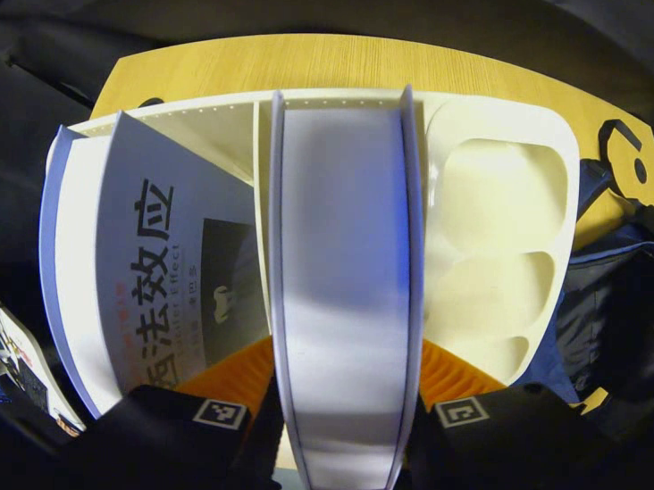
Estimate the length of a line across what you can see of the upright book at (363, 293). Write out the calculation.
True size ≈ 4.7 cm
Endpoints: (270, 293), (423, 293)
Size in pixels = 423 − 270 = 153 px
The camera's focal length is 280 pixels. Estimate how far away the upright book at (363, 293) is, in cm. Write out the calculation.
Depth = focal length × true size ÷ size in pixels = 280 × 4.7 ÷ 153 = 8.6 cm
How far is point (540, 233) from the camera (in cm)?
11.9
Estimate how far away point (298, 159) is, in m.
0.086
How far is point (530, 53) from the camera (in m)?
0.253
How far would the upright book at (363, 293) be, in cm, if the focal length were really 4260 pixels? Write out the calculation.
Depth = focal length × true size ÷ size in pixels = 4260 × 4.7 ÷ 153 = 130.9 cm
